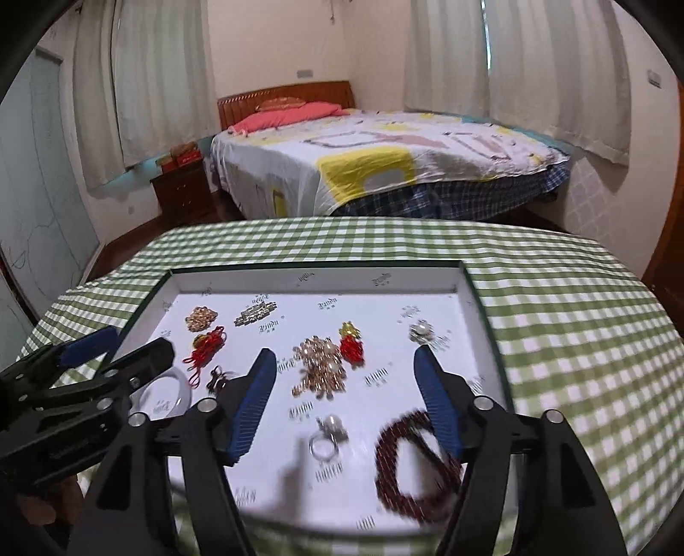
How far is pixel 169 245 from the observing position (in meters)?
0.447

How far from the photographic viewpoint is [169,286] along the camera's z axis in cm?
26.6

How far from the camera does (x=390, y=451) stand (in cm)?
13.4

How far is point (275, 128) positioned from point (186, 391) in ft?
6.136

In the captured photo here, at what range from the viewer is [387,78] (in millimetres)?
1801

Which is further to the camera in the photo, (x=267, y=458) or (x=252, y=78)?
(x=252, y=78)

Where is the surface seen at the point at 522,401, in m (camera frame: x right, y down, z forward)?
(0.132, 0.086, 0.149)

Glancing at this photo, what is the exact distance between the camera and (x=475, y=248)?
1.083ft

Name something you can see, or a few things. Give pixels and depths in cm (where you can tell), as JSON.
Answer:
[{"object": "gold-and-red charm", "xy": [351, 340], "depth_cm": 20.3}, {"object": "gold pearl brooch", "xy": [321, 368], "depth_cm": 19.3}, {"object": "dark red bead bracelet", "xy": [411, 466]}, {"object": "pearl flower stud", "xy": [421, 330], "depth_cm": 20.8}, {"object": "pearl ring", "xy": [327, 436]}, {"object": "white-lined tray", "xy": [316, 274], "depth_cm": 25.1}]

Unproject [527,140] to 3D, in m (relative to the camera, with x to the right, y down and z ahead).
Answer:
(0.919, -0.737, 0.935)

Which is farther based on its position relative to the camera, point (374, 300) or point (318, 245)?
point (318, 245)

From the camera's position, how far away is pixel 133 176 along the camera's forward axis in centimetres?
159.2

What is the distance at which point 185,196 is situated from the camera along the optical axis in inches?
67.68

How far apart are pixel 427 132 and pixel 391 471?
95.4 centimetres

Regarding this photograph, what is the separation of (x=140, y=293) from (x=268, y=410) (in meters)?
0.288

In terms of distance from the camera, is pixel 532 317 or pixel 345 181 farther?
pixel 345 181

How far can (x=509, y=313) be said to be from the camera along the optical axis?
21.7 centimetres

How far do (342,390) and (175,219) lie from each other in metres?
2.198
